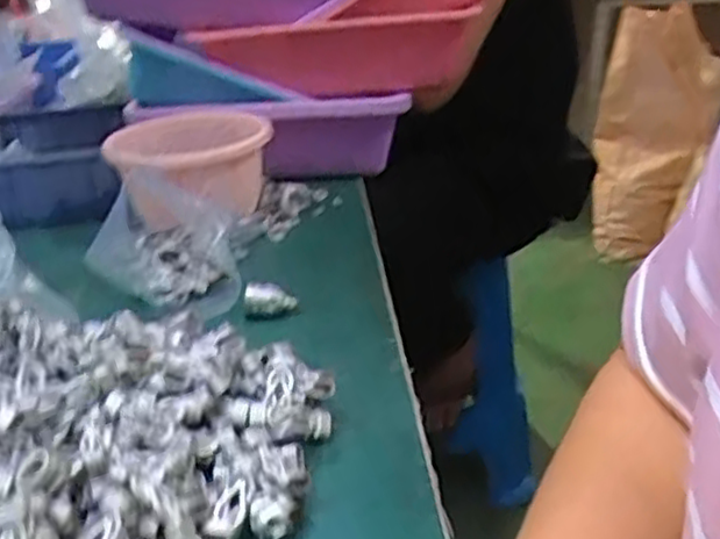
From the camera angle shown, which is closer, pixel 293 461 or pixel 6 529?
pixel 6 529

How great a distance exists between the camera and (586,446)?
1.148 feet

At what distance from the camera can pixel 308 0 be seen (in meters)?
0.686

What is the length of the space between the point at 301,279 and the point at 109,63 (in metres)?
0.423

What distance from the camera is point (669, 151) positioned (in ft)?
6.734

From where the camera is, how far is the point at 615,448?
333 millimetres

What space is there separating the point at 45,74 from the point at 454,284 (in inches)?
24.90

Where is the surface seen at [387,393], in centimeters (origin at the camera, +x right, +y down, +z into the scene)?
(1.6, 7.3, 47.5)

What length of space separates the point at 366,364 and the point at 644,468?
0.221m

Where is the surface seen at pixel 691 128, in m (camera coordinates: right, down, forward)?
(0.828, -0.353, 2.017)

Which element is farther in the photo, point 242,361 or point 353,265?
point 353,265

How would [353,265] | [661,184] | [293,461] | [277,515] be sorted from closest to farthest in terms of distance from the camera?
[277,515]
[293,461]
[353,265]
[661,184]

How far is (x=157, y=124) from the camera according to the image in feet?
2.480

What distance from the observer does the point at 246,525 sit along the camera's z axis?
0.364 m

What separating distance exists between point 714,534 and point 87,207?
68.2 centimetres

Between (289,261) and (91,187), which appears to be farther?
(91,187)

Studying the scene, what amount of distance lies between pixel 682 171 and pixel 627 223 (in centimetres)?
18.7

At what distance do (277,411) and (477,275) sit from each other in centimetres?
85.7

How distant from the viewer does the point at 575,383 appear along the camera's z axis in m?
1.750

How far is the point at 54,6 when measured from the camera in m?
1.162

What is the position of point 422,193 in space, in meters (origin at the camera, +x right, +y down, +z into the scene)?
(0.084, -0.101, 1.068)

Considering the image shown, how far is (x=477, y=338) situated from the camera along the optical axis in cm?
130.2

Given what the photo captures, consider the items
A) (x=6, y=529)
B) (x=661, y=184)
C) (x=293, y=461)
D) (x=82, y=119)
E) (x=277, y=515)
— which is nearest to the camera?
(x=6, y=529)
